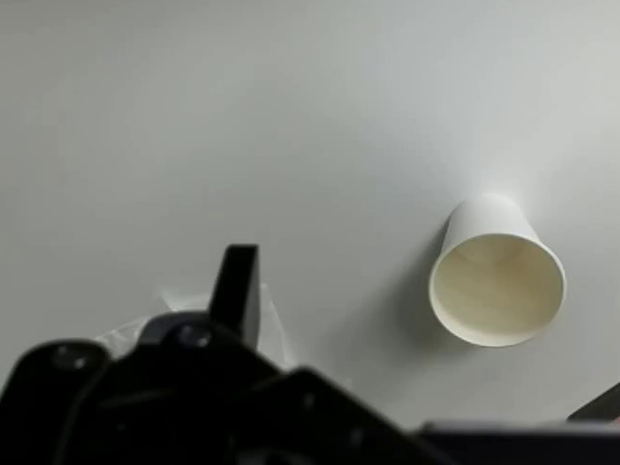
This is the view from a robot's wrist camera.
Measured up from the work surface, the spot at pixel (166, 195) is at 0.0 cm.
